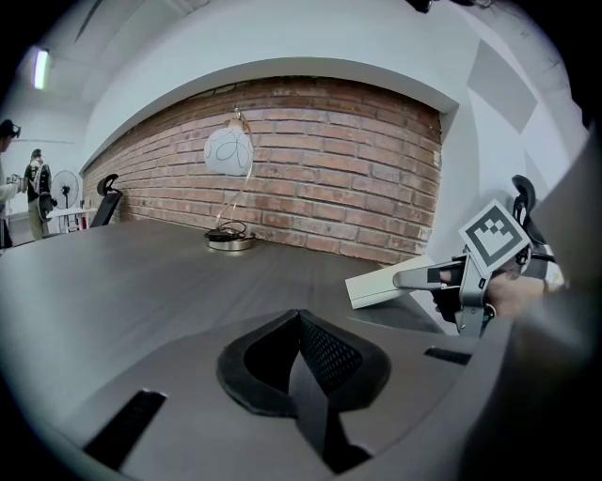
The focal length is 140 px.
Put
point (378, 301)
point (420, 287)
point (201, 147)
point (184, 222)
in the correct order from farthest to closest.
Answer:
1. point (184, 222)
2. point (201, 147)
3. point (378, 301)
4. point (420, 287)

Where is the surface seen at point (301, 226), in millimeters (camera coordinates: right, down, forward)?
(12, -53, 518)

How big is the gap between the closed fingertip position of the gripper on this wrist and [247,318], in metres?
0.119

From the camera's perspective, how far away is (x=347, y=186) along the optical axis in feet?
1.527

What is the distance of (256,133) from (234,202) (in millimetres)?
290

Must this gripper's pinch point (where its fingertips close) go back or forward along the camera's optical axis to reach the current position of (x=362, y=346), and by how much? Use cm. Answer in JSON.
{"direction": "back", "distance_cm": 5.1}

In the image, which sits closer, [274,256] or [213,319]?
[213,319]

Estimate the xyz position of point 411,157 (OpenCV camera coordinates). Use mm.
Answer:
(424, -315, 402)

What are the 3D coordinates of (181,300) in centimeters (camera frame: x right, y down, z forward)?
(-18.1, 9.1, 17.3)

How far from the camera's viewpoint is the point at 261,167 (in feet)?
1.622

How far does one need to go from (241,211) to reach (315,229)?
0.302 metres

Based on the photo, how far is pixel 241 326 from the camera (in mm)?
159

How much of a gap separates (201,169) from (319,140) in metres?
0.519

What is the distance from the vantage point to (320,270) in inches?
14.76

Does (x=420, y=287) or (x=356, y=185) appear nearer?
(x=420, y=287)

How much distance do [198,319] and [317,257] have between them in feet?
1.215

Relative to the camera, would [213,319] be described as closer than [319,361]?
No

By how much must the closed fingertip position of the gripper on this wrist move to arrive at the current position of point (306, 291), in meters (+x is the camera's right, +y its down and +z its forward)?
(0.007, 0.046, 0.159)

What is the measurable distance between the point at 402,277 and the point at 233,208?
1.918 ft

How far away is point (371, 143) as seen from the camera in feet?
1.374

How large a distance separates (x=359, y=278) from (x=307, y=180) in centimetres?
37.8

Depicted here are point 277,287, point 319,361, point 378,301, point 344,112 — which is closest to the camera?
point 319,361

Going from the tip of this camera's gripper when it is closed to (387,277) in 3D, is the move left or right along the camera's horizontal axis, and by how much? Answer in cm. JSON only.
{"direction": "right", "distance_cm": 14.5}

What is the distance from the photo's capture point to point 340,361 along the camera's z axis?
0.209 ft

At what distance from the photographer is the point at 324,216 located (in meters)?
0.499

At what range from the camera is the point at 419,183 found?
16.44 inches

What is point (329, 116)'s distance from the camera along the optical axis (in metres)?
0.417
